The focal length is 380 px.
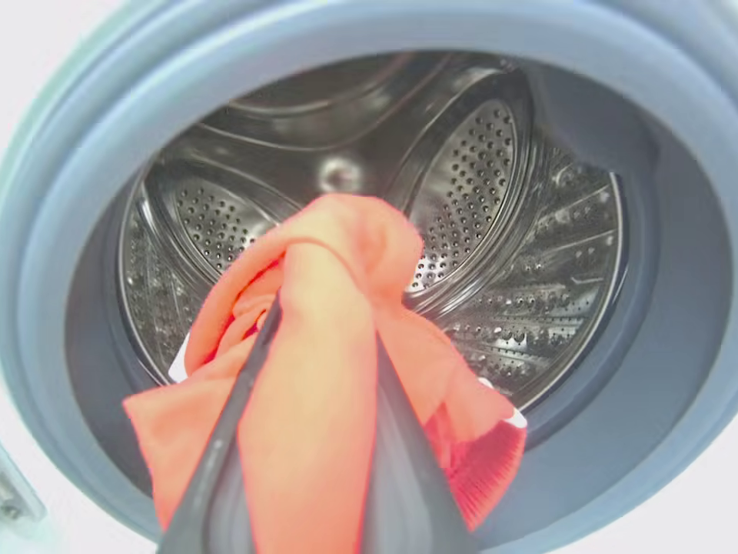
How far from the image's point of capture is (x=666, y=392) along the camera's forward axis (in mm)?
222

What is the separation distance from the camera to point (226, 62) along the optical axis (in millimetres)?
97

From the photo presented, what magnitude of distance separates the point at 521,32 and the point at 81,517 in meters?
0.315

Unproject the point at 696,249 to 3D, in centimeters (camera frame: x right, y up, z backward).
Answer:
(14.8, 1.3, -18.4)

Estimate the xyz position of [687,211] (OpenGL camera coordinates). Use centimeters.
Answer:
(14.1, 2.9, -17.8)

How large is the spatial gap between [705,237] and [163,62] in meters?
0.221

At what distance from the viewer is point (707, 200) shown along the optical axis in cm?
16.0

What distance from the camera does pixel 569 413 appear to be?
0.280 meters

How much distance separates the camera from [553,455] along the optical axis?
0.277 metres

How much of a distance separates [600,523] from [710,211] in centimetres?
18.7

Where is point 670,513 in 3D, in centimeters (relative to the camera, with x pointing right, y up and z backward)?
(17.6, -13.8, -23.5)

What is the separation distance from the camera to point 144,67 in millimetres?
95

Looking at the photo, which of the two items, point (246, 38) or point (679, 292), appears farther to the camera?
point (679, 292)

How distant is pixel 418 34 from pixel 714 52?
83mm

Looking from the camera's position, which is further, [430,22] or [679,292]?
[679,292]

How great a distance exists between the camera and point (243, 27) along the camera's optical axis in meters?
0.095

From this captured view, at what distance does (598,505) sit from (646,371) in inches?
3.38

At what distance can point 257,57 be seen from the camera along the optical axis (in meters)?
0.098

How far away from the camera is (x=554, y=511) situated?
0.841 ft

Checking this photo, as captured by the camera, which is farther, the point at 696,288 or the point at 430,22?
the point at 696,288

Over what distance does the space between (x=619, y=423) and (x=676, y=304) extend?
86 mm
